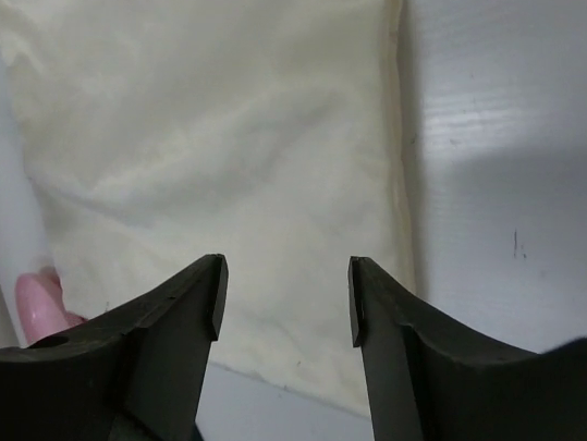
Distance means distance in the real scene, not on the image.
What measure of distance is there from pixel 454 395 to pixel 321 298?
0.233 metres

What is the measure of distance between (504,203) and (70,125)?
0.422 meters

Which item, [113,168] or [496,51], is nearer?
[496,51]

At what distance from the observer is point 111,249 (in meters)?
0.452

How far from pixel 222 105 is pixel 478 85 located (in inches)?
6.63

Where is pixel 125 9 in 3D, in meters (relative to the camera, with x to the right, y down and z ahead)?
(-0.132, -0.167, 0.334)

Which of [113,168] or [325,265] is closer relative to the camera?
[325,265]

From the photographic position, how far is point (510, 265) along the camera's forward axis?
0.206 metres

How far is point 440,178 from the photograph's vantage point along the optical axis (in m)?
0.216

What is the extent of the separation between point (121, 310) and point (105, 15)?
34.2cm

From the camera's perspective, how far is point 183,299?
0.354 feet

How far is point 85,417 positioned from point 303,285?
0.763ft

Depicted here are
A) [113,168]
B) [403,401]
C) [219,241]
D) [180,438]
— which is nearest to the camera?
[403,401]

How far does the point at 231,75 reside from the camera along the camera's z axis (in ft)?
0.925

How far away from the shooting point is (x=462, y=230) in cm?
21.7

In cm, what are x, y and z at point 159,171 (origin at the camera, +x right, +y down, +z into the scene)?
(-11.3, -4.1, 36.1)

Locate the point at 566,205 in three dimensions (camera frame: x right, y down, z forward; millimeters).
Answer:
(120, -7, 184)

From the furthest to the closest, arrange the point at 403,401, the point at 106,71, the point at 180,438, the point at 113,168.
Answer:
the point at 113,168
the point at 106,71
the point at 180,438
the point at 403,401

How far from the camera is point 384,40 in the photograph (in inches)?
8.30

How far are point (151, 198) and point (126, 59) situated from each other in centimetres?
11.8

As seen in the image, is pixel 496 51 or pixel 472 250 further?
pixel 472 250

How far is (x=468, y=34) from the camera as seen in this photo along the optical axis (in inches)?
7.45

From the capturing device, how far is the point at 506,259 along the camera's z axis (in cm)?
20.7
